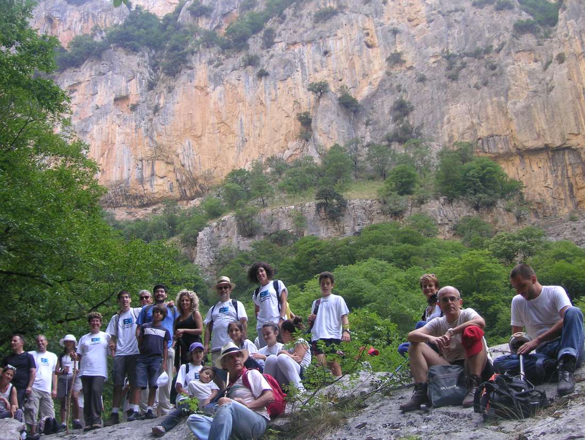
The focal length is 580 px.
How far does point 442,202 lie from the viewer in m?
41.2

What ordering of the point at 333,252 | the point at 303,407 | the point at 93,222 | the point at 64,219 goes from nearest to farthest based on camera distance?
the point at 303,407 < the point at 64,219 < the point at 93,222 < the point at 333,252

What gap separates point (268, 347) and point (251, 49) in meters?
59.4

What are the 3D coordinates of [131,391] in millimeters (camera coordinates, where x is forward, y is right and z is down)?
(6559, -1830, 1938)

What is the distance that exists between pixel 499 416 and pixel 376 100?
2104 inches

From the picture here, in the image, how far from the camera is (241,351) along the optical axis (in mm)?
5129

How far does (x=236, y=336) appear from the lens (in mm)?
5965

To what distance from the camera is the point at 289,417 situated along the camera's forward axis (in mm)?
4934

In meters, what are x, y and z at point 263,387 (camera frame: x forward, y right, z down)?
(4.77, -0.24, 1.38)

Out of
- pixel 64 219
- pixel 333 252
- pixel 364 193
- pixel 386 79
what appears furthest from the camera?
pixel 386 79

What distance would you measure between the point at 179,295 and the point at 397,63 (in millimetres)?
53535

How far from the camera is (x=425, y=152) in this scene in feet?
155

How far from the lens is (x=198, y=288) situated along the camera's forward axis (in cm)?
3550

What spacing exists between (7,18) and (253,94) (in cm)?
4790

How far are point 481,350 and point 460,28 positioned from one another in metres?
57.7

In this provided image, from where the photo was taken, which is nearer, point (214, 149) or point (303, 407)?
point (303, 407)

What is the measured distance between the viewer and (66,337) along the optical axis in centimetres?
730

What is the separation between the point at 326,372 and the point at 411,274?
2176cm

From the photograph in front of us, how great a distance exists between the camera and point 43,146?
12.6 metres

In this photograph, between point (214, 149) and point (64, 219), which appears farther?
point (214, 149)

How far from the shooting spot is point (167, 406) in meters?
6.73

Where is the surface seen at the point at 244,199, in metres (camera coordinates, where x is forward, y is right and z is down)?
(46.97, -3.86, -1.66)

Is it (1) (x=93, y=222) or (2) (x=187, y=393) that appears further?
(1) (x=93, y=222)
